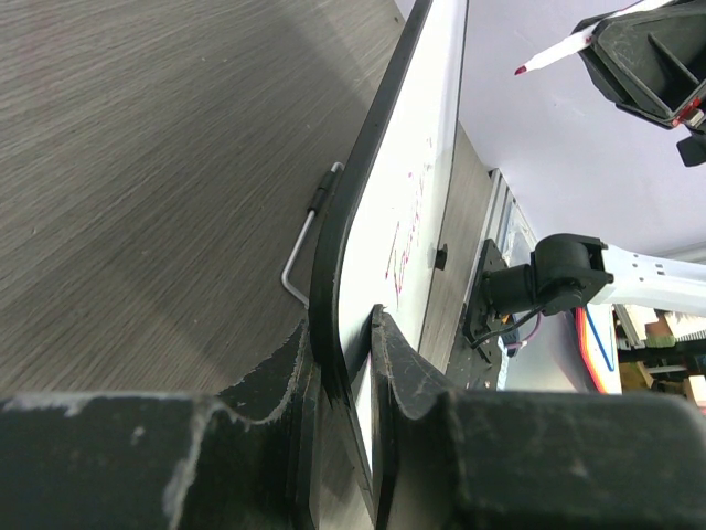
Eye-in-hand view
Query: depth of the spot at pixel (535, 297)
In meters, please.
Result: around 0.539m
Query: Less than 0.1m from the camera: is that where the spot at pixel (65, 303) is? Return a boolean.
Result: false
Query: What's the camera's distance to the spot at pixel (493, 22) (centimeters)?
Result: around 65.1cm
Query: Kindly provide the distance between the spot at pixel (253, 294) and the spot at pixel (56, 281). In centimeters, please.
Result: around 12.0cm
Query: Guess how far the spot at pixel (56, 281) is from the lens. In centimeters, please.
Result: around 21.3cm
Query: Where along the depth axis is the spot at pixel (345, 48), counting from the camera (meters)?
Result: around 0.496m
